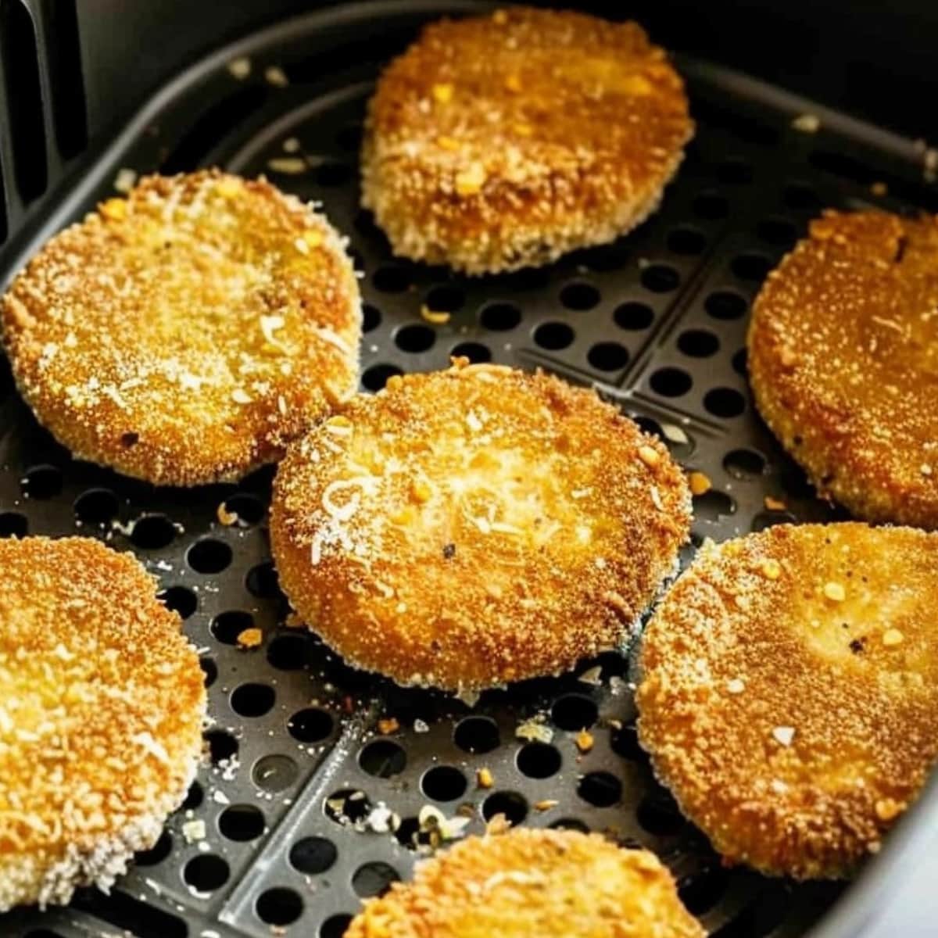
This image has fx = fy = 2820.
how wide is the golden brown crust near (x=475, y=525), more than 100 millimeters?
No
